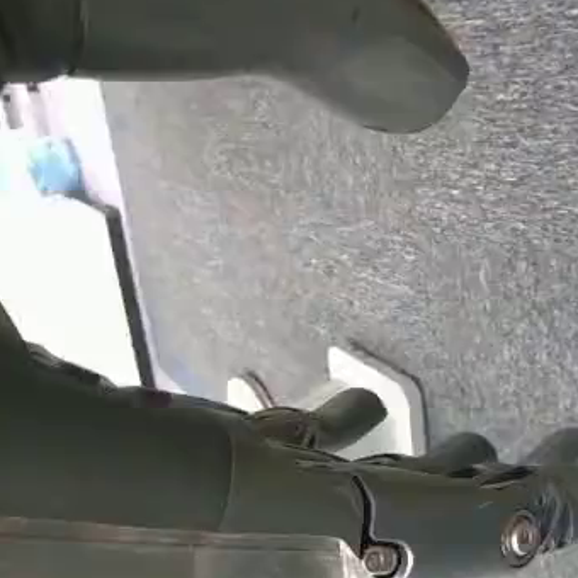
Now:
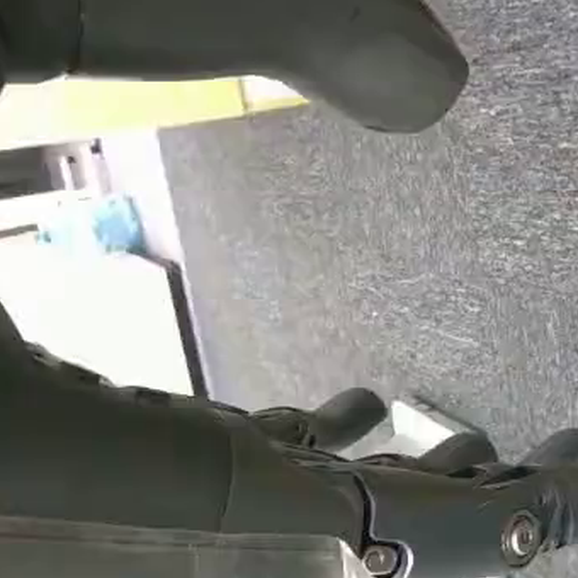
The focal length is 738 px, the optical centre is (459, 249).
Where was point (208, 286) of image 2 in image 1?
[148, 232]
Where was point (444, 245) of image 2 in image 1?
[383, 193]
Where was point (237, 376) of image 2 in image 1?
[176, 323]
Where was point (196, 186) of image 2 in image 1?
[137, 128]
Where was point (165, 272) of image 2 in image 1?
[105, 218]
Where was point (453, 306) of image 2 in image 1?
[390, 254]
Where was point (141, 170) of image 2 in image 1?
[82, 113]
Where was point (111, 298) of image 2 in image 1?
[48, 242]
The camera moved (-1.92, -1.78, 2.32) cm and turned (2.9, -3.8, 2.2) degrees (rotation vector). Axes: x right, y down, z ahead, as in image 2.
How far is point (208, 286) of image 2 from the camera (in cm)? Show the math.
Match in image 1: (148, 232)
Lens distortion: small
With the camera's turn undone = (148, 232) rotated by (-2.9, 3.8, -2.2) degrees = (204, 280)
Shift in y = 280 − 286 = -6 px, too small to triangulate
Depth ≈ 203.7 cm
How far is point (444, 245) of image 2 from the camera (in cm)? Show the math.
Match in image 1: (383, 193)
Lens distortion: small
With the camera's turn undone = (383, 193) rotated by (-2.9, 3.8, -2.2) degrees = (431, 233)
Shift in x = 431 − 444 = -13 px
Pixels from centre = 431 − 459 = -28 px
Depth = (focal length × move right − pixels from centre × move ahead) / shift = (738 × (-1.92) − (-28) × 2.32) / (-13) = (-1416.96 − (-64.96)) / (-13) = -1352 / (-13) = 104.0 cm
